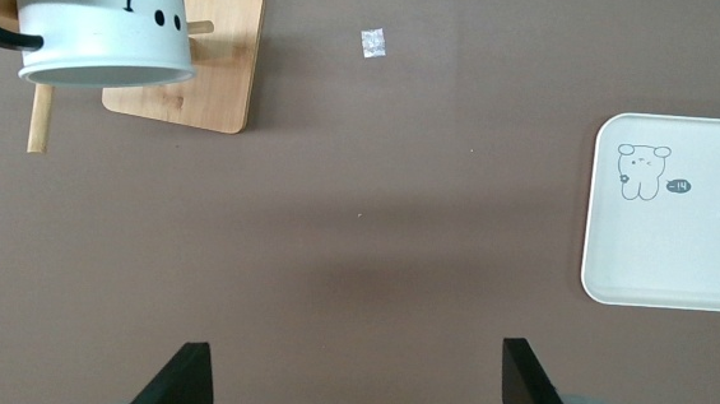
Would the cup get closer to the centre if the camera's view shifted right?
No

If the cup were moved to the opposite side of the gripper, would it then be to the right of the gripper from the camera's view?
Yes

